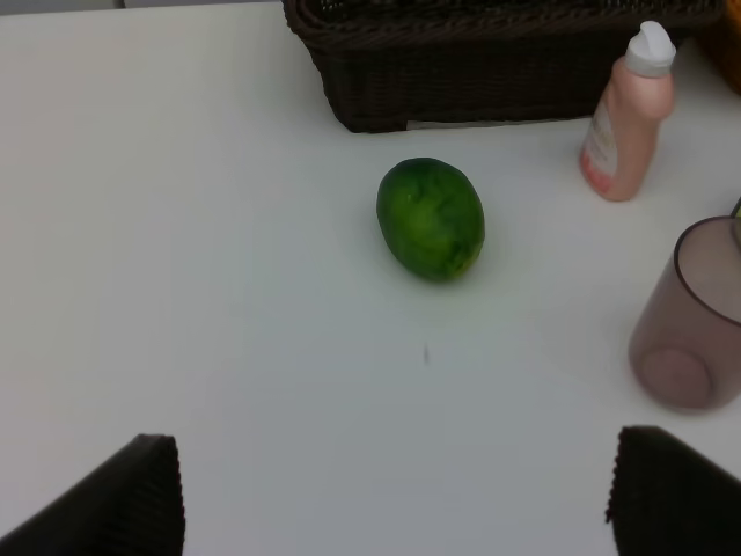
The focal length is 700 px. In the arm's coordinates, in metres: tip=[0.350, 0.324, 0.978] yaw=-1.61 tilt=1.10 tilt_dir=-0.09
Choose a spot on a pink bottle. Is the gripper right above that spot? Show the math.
Pink bottle: at (625, 122)
Spot straight below the gripper: below the picture
Offset right in the picture ≈ 0.169 m
Offset up in the picture ≈ 0.302 m
Picture right, in the arm's axes = (cos(yaw), sin(yaw)) = (cos(-1.61), sin(-1.61)) = (-0.039, -0.999)
Picture up, in the arm's axes = (-sin(yaw), cos(yaw)) = (0.999, -0.039)
Move = offset right × picture right + offset up × picture up = 0.169 × (-0.039, -0.999) + 0.302 × (0.999, -0.039) = (0.295, -0.181) m
New position = tip + move = (0.350, 0.324) + (0.295, -0.181) = (0.645, 0.143) m
Length of the move = √(0.295² + (-0.181)²) = 0.346 m
Lined up (within 0.02 m)? 0.346 ≥ 0.02, so no
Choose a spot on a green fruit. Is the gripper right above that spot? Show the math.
Green fruit: at (432, 218)
Spot straight below the gripper: below the picture
Offset right in the picture ≈ 0.049 m
Offset up in the picture ≈ 0.242 m
Picture right, in the arm's axes = (cos(yaw), sin(yaw)) = (cos(-1.61), sin(-1.61)) = (-0.039, -0.999)
Picture up, in the arm's axes = (-sin(yaw), cos(yaw)) = (0.999, -0.039)
Move = offset right × picture right + offset up × picture up = 0.049 × (-0.039, -0.999) + 0.242 × (0.999, -0.039) = (0.240, -0.058) m
New position = tip + move = (0.350, 0.324) + (0.240, -0.058) = (0.590, 0.266) m
Length of the move = √(0.240² + (-0.058)²) = 0.247 m
Lined up (within 0.02 m)? 0.247 ≥ 0.02, so no
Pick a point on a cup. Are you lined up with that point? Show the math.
Cup: at (692, 317)
Spot straight below the gripper: below the picture
Offset right in the picture ≈ 0.161 m
Offset up in the picture ≈ 0.143 m
Picture right, in the arm's axes = (cos(yaw), sin(yaw)) = (cos(-1.61), sin(-1.61)) = (-0.039, -0.999)
Picture up, in the arm's axes = (-sin(yaw), cos(yaw)) = (0.999, -0.039)
Move = offset right × picture right + offset up × picture up = 0.161 × (-0.039, -0.999) + 0.143 × (0.999, -0.039) = (0.137, -0.166) m
New position = tip + move = (0.350, 0.324) + (0.137, -0.166) = (0.487, 0.158) m
Length of the move = √(0.137² + (-0.166)²) = 0.215 m
Lined up (within 0.02 m)? 0.215 ≥ 0.02, so no
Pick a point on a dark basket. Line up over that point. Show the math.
Dark basket: at (486, 70)
Spot straight below the gripper: below the picture
Offset right in the picture ≈ 0.091 m
Offset up in the picture ≈ 0.366 m
Picture right, in the arm's axes = (cos(yaw), sin(yaw)) = (cos(-1.61), sin(-1.61)) = (-0.039, -0.999)
Picture up, in the arm's axes = (-sin(yaw), cos(yaw)) = (0.999, -0.039)
Move = offset right × picture right + offset up × picture up = 0.091 × (-0.039, -0.999) + 0.366 × (0.999, -0.039) = (0.362, -0.105) m
New position = tip + move = (0.350, 0.324) + (0.362, -0.105) = (0.712, 0.219) m
Length of the move = √(0.362² + (-0.105)²) = 0.377 m
Lined up already (within 0.02 m)? 0.377 ≥ 0.02, so no
